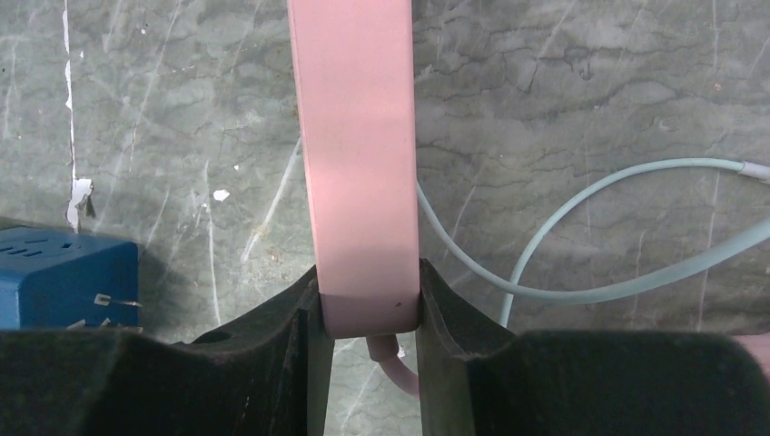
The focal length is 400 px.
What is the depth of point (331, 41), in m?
0.087
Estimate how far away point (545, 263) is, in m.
0.156
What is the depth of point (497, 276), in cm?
16.0
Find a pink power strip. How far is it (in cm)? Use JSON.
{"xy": [354, 136], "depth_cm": 9.3}
